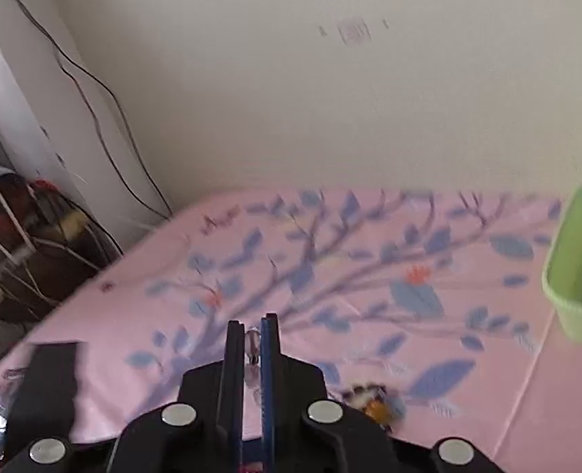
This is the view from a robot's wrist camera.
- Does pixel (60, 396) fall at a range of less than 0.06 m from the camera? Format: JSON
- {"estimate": false}
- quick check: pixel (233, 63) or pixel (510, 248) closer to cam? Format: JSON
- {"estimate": "pixel (510, 248)"}
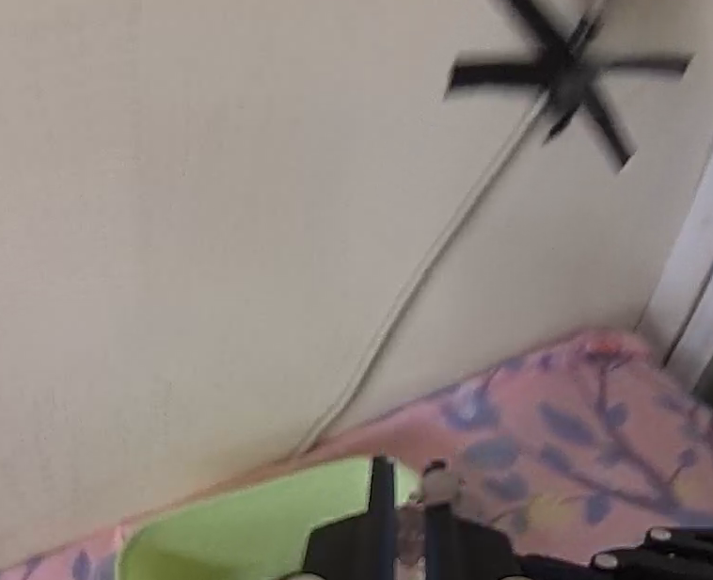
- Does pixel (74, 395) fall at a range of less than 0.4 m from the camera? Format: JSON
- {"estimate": true}
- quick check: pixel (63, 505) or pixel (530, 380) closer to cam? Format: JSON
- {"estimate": "pixel (63, 505)"}
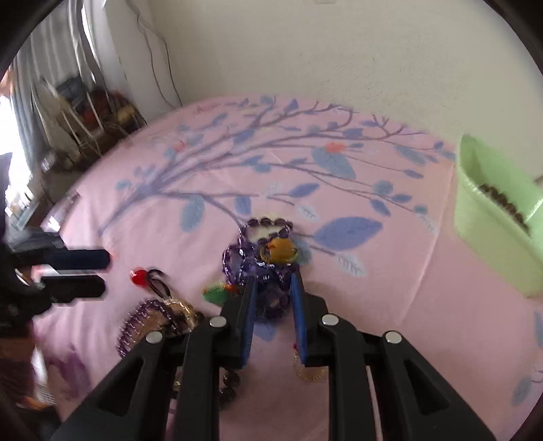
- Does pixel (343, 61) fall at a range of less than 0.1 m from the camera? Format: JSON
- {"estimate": false}
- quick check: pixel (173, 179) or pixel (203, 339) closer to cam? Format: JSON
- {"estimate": "pixel (203, 339)"}
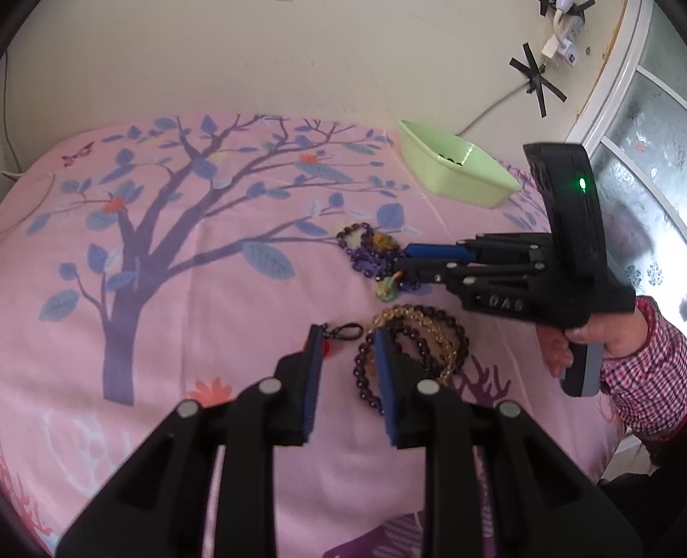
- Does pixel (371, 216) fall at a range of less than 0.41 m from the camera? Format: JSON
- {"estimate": true}
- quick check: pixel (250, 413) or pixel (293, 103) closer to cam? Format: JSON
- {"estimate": "pixel (250, 413)"}
